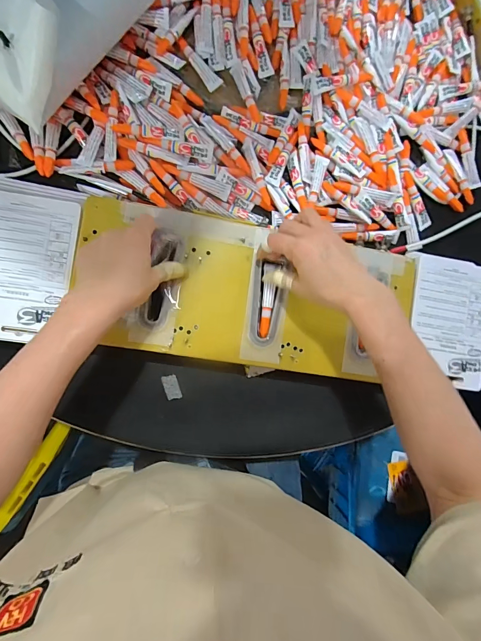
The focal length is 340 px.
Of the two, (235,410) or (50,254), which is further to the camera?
(235,410)

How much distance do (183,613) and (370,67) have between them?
610 millimetres

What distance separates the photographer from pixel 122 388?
0.42 meters

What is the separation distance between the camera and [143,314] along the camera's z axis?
1.292 feet

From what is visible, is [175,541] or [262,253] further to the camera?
[262,253]

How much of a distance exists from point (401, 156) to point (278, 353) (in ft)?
1.07

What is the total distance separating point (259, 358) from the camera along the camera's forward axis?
40.9 cm

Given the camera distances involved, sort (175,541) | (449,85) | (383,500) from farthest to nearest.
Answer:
(383,500), (449,85), (175,541)

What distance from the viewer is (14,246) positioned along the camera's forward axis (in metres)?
0.39

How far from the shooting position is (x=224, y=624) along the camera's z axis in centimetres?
17.4

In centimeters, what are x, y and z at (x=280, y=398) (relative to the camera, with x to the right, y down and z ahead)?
(5.6, 10.9, 47.3)

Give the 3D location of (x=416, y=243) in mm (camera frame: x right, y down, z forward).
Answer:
(250, -109, 481)

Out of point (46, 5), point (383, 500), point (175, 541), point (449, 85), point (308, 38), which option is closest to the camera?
point (175, 541)

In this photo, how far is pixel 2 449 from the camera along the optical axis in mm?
253

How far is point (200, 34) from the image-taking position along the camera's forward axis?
0.44 meters

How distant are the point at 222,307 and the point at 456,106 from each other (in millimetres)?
453

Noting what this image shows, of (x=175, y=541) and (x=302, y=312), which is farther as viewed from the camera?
(x=302, y=312)

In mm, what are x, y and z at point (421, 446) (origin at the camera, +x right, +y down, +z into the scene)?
(169, 118, 318)

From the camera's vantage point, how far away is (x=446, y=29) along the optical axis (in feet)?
1.62

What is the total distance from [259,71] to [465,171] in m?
0.32

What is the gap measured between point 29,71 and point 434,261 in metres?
0.51

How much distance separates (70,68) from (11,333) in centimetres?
30.2

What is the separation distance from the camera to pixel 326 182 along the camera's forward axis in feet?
1.50
